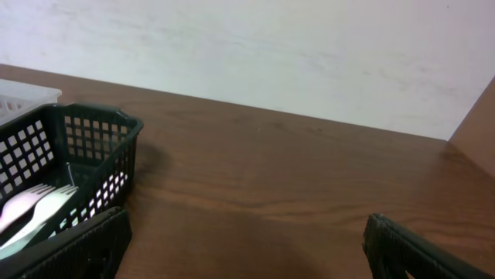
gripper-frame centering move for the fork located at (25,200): 0.240 meters to the left, 0.102 meters down
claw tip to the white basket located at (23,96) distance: 0.384 meters
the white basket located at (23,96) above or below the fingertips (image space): above
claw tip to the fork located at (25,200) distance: 0.297 meters
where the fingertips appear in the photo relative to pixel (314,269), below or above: above
